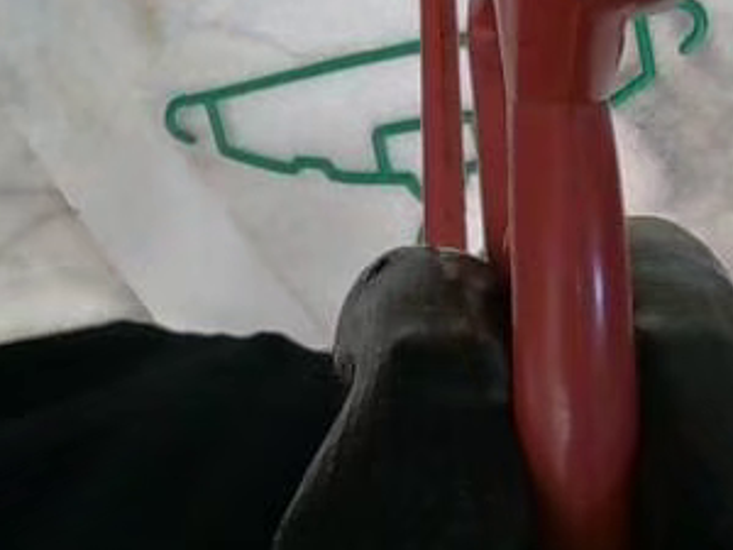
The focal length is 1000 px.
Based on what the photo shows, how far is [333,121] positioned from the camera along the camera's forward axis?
699 mm

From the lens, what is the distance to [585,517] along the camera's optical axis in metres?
0.062

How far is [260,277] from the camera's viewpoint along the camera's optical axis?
0.767m

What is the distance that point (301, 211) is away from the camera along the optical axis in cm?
73.3

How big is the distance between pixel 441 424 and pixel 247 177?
69.2 cm

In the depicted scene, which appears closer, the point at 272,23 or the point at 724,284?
the point at 724,284

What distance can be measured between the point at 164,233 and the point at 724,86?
1.425 ft

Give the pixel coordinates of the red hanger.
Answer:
[563,167]

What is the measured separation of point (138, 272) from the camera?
0.816 metres

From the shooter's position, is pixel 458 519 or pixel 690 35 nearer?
pixel 458 519

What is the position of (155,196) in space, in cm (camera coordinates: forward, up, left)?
(78.6, 6.1, 16.0)

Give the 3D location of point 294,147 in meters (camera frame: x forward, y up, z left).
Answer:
(0.719, 0.092, 0.050)

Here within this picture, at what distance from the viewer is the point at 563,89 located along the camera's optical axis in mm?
64

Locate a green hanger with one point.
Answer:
[384,162]

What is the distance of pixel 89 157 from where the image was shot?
2.639ft

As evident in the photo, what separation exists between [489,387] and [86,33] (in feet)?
2.496

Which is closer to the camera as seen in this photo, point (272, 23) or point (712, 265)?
point (712, 265)

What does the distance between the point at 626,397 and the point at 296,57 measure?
655 mm

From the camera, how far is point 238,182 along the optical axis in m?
0.749
